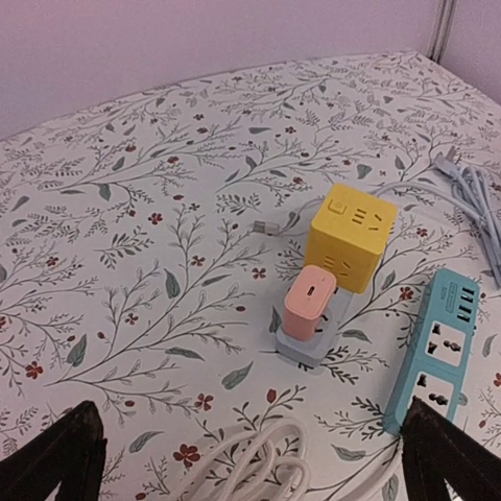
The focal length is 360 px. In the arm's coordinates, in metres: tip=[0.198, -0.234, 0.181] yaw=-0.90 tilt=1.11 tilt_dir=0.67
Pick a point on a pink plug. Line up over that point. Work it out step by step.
Pink plug: at (307, 300)
Where the gripper would land: (249, 464)
Gap right in the image ≈ 0.040 m
Gap up in the image ≈ 0.108 m
Image right, in the arm's axes = (cos(yaw), sin(yaw)) = (cos(-0.90), sin(-0.90)) = (0.622, -0.783)
Image up, in the arm's axes = (-sin(yaw), cos(yaw)) = (0.783, 0.622)
Move = gap right × image right + gap up × image up = 0.040 × (0.622, -0.783) + 0.108 × (0.783, 0.622) = (0.109, 0.036) m
Target = tip + move = (0.198, -0.234) + (0.109, 0.036) = (0.307, -0.198) m
Distance to move = √(0.109² + 0.036²) = 0.115 m
Already lined up (within 0.02 m)? 0.115 ≥ 0.02, so no
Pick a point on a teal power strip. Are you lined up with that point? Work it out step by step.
Teal power strip: at (432, 375)
Where the gripper would land: (249, 464)
Gap right in the image ≈ 0.144 m
Gap up in the image ≈ 0.057 m
Image right, in the arm's axes = (cos(yaw), sin(yaw)) = (cos(-0.90), sin(-0.90)) = (0.622, -0.783)
Image up, in the arm's axes = (-sin(yaw), cos(yaw)) = (0.783, 0.622)
Move = gap right × image right + gap up × image up = 0.144 × (0.622, -0.783) + 0.057 × (0.783, 0.622) = (0.134, -0.077) m
Target = tip + move = (0.198, -0.234) + (0.134, -0.077) = (0.332, -0.311) m
Distance to move = √(0.134² + (-0.077)²) = 0.155 m
Lined up (within 0.02 m)? 0.155 ≥ 0.02, so no
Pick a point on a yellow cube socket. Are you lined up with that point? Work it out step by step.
Yellow cube socket: at (351, 227)
Where the gripper would land: (249, 464)
Gap right in the image ≈ 0.076 m
Gap up in the image ≈ 0.160 m
Image right, in the arm's axes = (cos(yaw), sin(yaw)) = (cos(-0.90), sin(-0.90)) = (0.622, -0.783)
Image up, in the arm's axes = (-sin(yaw), cos(yaw)) = (0.783, 0.622)
Move = gap right × image right + gap up × image up = 0.076 × (0.622, -0.783) + 0.160 × (0.783, 0.622) = (0.173, 0.040) m
Target = tip + move = (0.198, -0.234) + (0.173, 0.040) = (0.371, -0.194) m
Distance to move = √(0.173² + 0.040²) = 0.178 m
Lined up (within 0.02 m)? 0.178 ≥ 0.02, so no
